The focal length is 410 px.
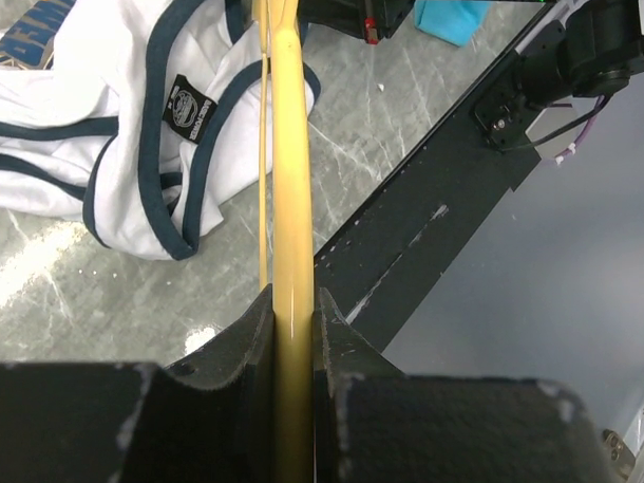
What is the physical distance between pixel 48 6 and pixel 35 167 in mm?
115

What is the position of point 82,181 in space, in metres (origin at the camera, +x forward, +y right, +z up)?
(0.305, -0.179, 0.045)

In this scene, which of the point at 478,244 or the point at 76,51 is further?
the point at 478,244

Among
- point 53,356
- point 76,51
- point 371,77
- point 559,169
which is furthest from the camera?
point 559,169

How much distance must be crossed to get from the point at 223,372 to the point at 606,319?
0.65 m

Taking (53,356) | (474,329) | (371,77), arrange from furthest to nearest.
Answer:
(474,329)
(371,77)
(53,356)

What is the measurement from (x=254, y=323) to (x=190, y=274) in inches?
11.21

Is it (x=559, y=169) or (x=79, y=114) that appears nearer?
(x=79, y=114)

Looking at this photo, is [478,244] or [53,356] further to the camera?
[478,244]

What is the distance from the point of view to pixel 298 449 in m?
0.10

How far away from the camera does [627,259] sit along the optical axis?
58.7 centimetres

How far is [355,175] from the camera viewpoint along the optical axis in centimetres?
43.4

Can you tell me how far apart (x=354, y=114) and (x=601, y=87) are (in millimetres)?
245

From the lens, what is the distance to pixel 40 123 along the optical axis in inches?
11.09

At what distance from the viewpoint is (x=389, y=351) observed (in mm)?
439

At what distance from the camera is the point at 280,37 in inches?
5.65

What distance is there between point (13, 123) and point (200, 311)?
19.9 centimetres

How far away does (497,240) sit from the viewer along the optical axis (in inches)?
19.61

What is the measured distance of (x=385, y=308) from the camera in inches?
17.19

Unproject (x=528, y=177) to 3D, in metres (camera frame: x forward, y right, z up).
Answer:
(0.521, 0.259, 0.081)

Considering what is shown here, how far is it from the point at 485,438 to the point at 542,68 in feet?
1.77

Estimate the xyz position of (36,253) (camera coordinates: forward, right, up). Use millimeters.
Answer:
(326, -230, -9)

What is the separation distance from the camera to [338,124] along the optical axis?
0.43 metres
